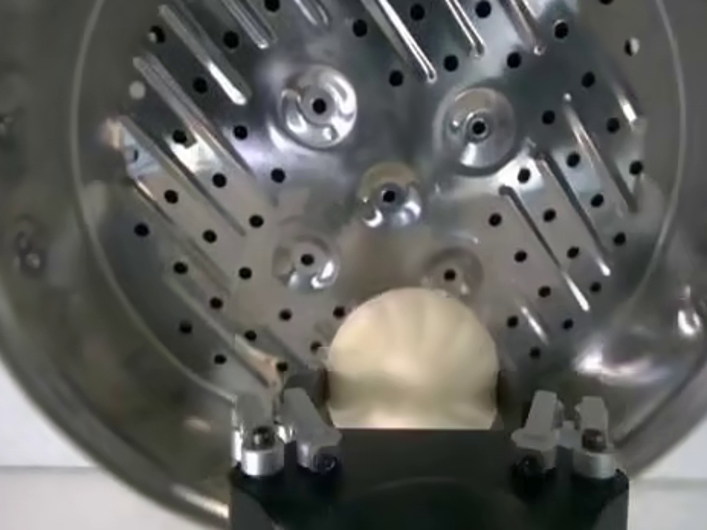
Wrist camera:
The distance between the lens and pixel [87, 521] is 45.4 centimeters.
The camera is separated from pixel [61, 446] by 46.5 centimeters.
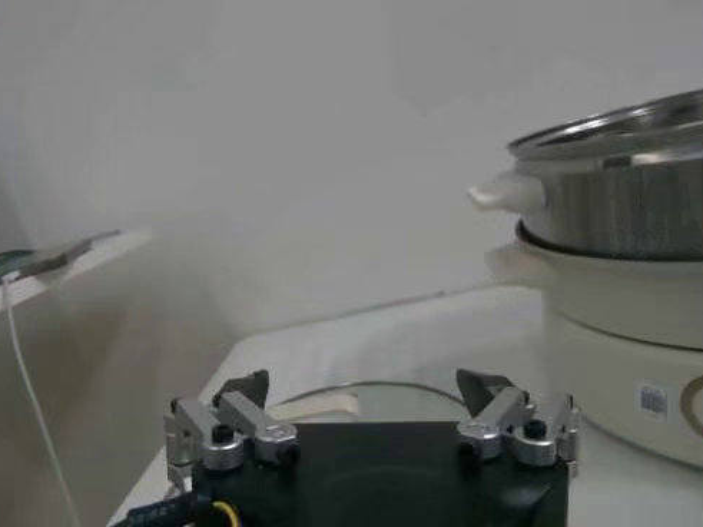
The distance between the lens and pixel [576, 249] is 31.4 centimeters.
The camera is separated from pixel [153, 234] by 73.1 centimeters.
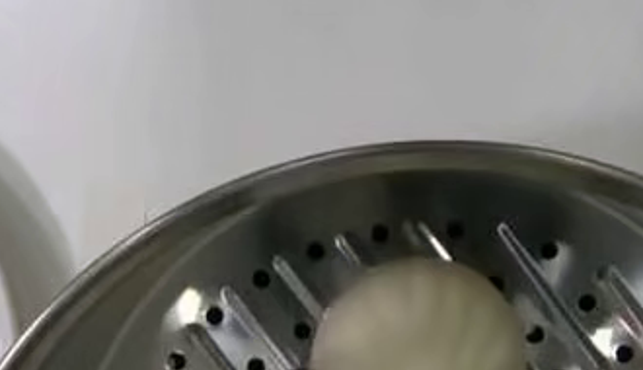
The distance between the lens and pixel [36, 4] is 40.5 centimeters.
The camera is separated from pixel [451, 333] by 19.9 centimeters.
